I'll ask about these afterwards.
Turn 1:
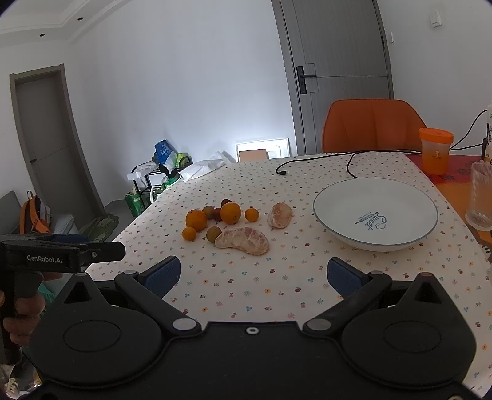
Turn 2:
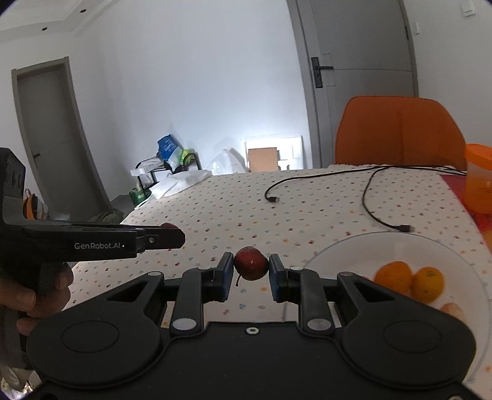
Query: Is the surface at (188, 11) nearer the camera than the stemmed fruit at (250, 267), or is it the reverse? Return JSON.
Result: {"estimate": "stemmed fruit at (250, 267)"}
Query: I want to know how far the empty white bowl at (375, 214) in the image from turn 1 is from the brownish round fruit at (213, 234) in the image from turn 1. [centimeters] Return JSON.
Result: {"estimate_cm": 28}
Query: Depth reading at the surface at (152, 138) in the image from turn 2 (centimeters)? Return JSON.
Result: {"estimate_cm": 204}
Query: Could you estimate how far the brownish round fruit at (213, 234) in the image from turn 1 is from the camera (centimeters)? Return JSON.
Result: {"estimate_cm": 37}
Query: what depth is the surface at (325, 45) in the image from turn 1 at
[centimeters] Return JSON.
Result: {"estimate_cm": 143}
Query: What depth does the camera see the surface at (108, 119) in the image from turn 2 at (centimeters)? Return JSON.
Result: {"estimate_cm": 205}
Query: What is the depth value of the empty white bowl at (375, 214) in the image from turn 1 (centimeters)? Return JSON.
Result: {"estimate_cm": 35}
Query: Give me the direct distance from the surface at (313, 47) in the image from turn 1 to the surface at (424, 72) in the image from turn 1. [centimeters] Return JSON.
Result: {"estimate_cm": 89}
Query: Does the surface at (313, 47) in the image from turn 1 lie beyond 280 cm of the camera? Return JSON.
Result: {"estimate": false}
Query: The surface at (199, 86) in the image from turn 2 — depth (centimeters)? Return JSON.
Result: {"estimate_cm": 168}
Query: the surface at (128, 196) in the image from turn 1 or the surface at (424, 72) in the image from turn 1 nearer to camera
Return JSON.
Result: {"estimate": "surface at (424, 72) in the image from turn 1"}
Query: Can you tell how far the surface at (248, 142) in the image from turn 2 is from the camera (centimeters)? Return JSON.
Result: {"estimate_cm": 181}
